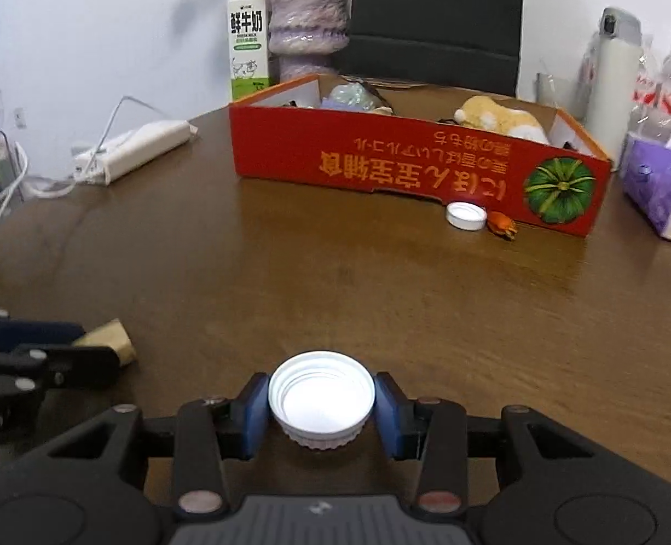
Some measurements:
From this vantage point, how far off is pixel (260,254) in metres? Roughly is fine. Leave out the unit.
0.26

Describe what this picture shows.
A gripper holds a white cap above a brown table, with a red cardboard box of assorted items, another white cap, a milk carton and a white power strip further back.

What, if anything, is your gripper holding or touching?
My gripper is holding a white ridged cap between its fingers.

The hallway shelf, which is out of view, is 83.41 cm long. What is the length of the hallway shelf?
83.41 cm

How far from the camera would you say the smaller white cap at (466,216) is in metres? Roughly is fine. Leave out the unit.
0.29

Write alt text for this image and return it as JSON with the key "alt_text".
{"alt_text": "A black and blue gripper holding a white cap over a brown table, with an open red cardboard box in the background."}

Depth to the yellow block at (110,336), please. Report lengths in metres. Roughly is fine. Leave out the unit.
0.17

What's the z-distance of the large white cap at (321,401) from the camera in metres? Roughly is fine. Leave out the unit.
0.13

